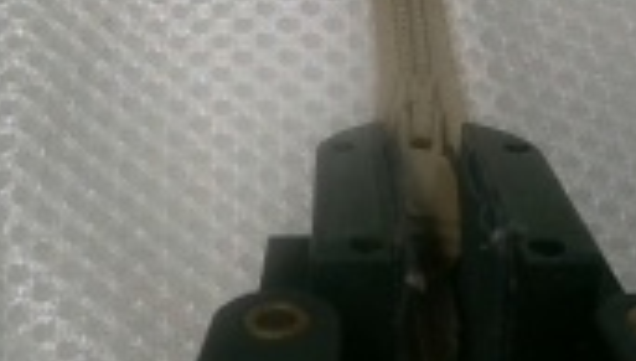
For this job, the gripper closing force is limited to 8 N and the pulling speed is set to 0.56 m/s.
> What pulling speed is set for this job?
The pulling speed is set to 0.56 m/s.
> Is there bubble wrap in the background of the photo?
Yes, bubble wrap fills the background.
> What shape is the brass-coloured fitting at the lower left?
Round, like a ring
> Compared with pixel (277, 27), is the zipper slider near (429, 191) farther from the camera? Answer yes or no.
No.
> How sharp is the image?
Blurry and low in detail
